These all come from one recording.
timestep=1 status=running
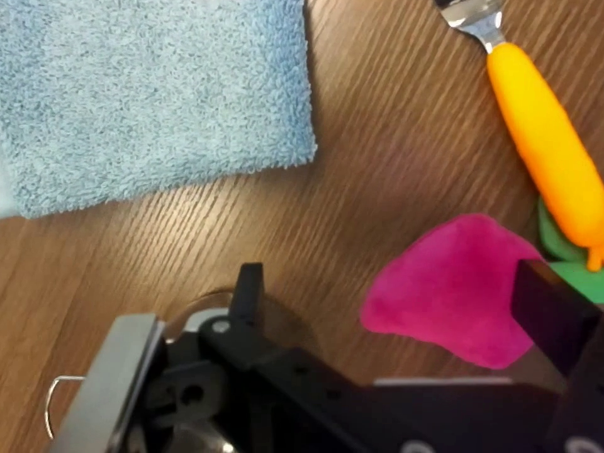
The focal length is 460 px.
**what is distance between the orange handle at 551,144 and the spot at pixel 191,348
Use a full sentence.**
The direct distance between the orange handle at 551,144 and the spot at pixel 191,348 works out to 5.9 in.

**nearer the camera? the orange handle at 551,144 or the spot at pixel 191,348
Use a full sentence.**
Looking at the orange handle at 551,144 and the spot at pixel 191,348, what sits nearer the lens is the spot at pixel 191,348.

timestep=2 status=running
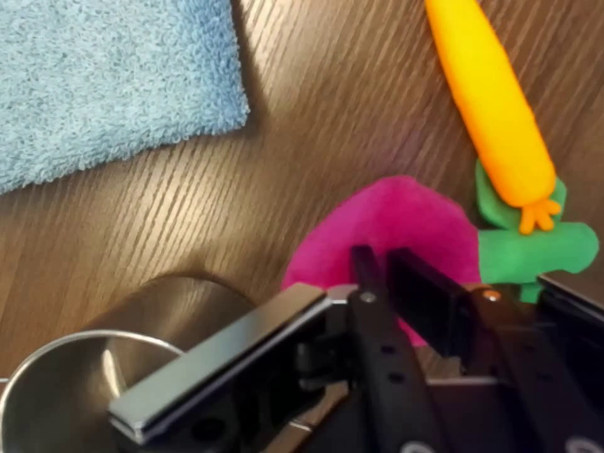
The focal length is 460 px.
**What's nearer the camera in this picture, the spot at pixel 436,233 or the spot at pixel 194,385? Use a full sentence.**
When the spot at pixel 436,233 and the spot at pixel 194,385 are compared by distance to the camera, the closer is the spot at pixel 194,385.

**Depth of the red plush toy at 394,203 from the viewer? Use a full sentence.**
Relative to the camera, the red plush toy at 394,203 sits at a depth of 6.4 in.

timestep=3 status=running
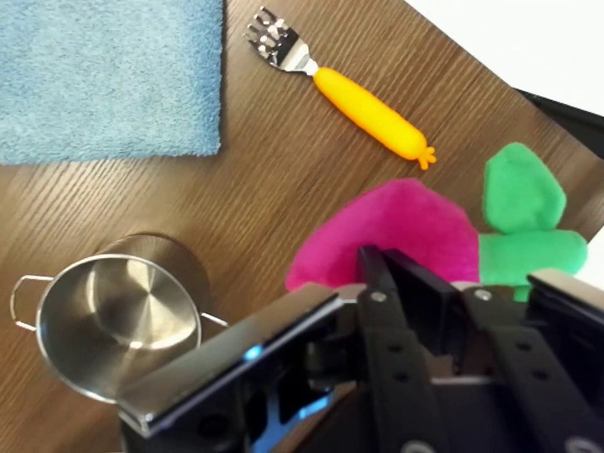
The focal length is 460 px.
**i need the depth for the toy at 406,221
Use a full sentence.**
The distance between the lens and the toy at 406,221 is 6.6 in.

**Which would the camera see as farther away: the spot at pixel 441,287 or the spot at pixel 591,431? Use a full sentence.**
Of the spot at pixel 441,287 and the spot at pixel 591,431, the more distant from the viewpoint is the spot at pixel 441,287.

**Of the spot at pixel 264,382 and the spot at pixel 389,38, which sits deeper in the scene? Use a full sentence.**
From the camera's viewpoint, the farther of the spot at pixel 264,382 and the spot at pixel 389,38 is the spot at pixel 389,38.

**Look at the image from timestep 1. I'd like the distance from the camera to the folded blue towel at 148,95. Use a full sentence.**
The camera is separated from the folded blue towel at 148,95 by 7.9 in.

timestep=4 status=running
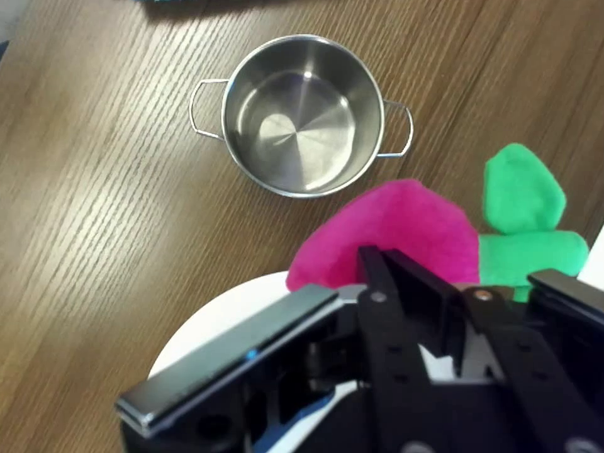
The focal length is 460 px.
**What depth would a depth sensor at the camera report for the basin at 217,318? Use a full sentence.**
From the lens, the basin at 217,318 is about 11.2 in away.

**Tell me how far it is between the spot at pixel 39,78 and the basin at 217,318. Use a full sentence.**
The actual distance between the spot at pixel 39,78 and the basin at 217,318 is close to 8.1 in.

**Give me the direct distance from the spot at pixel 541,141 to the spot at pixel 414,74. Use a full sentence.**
Measured point to point, the spot at pixel 541,141 and the spot at pixel 414,74 are 4.3 in apart.

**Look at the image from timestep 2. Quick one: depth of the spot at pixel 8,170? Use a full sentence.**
The estimated depth of the spot at pixel 8,170 from the camera is 7.3 in.

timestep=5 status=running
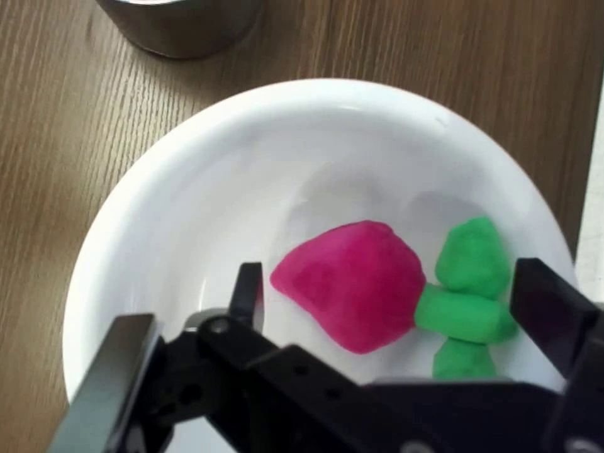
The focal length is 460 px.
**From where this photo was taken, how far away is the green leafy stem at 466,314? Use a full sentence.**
Along the camera's viewing axis, the green leafy stem at 466,314 is 7.6 in out.

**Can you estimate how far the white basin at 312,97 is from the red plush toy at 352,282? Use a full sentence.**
The red plush toy at 352,282 and the white basin at 312,97 sit about 3.3 in from each other.

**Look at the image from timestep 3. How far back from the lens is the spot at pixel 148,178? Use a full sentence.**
The photo places the spot at pixel 148,178 at a depth of 12.7 in.

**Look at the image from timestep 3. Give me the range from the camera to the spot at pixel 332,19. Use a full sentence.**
In camera coordinates, the spot at pixel 332,19 has a depth of 11.9 in.

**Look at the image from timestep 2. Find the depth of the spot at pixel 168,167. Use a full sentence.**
The spot at pixel 168,167 lies at roughly 8.0 in from the camera.

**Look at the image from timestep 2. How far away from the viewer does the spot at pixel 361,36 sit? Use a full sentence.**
Looking through the camera, the spot at pixel 361,36 is about 7.0 in away.

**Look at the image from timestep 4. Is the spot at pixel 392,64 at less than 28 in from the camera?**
Yes

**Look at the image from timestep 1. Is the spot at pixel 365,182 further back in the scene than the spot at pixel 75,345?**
No

